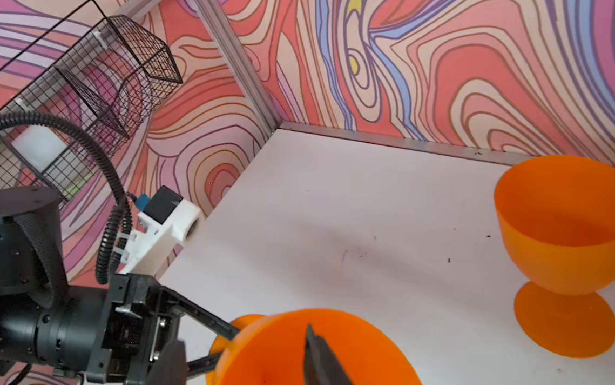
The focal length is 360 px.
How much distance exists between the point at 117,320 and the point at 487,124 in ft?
1.77

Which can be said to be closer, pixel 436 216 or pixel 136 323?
pixel 136 323

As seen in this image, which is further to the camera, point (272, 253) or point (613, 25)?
point (272, 253)

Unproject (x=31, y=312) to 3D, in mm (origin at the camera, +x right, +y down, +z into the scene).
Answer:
(-203, 83, 243)

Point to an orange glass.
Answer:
(567, 231)

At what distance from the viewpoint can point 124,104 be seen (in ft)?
1.93

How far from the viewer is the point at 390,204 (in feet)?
1.93

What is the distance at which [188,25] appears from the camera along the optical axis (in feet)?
2.19

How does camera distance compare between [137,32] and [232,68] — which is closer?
[137,32]

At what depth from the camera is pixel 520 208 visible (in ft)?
1.16

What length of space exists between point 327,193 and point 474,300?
265 mm

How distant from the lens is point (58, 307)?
24.8 cm

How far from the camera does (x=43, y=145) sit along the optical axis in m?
0.41

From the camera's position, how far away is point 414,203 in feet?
1.88

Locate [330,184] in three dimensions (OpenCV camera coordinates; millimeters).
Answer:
(33, -15, 662)

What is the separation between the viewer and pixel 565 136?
1.743 ft

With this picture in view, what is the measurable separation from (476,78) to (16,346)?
58.2 centimetres

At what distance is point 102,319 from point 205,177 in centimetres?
56.1
